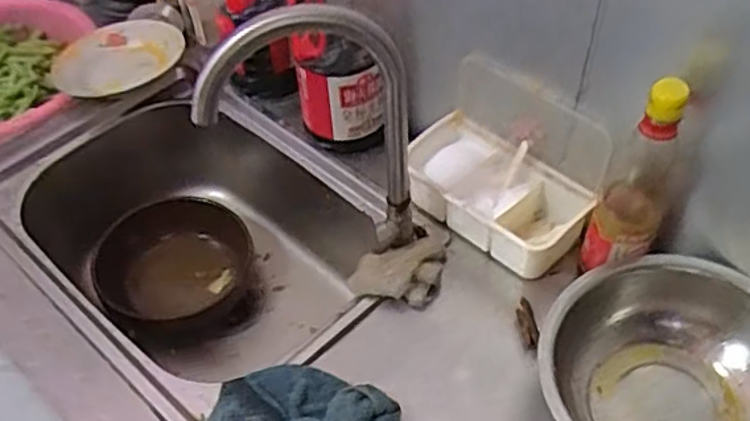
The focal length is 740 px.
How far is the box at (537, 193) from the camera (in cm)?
85.4
